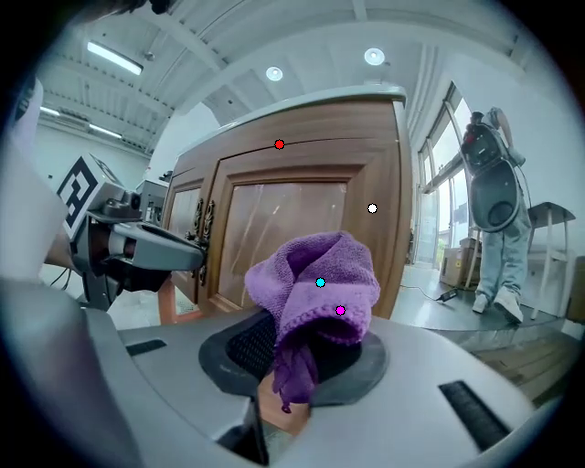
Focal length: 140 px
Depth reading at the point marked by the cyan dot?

around 0.067 metres

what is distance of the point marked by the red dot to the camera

around 0.166 metres

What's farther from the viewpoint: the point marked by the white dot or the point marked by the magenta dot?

the point marked by the white dot

